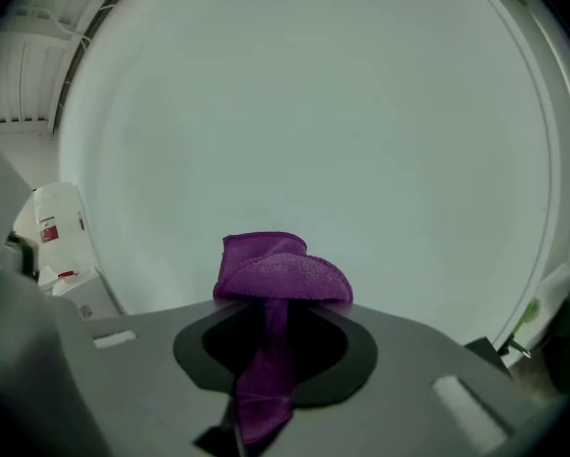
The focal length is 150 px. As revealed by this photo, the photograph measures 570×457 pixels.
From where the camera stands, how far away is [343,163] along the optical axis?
14.0 centimetres

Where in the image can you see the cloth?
[283, 272]

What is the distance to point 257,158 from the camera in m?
0.155

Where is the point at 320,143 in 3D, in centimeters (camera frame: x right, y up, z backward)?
(3.7, 8.7, -13.9)

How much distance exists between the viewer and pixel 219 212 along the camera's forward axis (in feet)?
0.593

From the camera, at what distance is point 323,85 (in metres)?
0.122

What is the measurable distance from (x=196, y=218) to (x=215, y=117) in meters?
0.135

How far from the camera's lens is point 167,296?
237 millimetres

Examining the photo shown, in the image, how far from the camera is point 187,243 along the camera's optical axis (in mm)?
206

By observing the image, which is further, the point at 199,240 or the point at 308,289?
the point at 199,240

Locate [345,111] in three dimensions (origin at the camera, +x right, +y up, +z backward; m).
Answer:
(0.064, 0.122, -0.127)

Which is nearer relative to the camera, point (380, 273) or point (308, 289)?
point (308, 289)

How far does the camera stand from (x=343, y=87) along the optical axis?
11.9 centimetres

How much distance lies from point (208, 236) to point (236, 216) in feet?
0.179

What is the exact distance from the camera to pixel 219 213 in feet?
0.594

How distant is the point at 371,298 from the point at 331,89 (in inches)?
9.78

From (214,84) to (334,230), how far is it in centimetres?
23.8
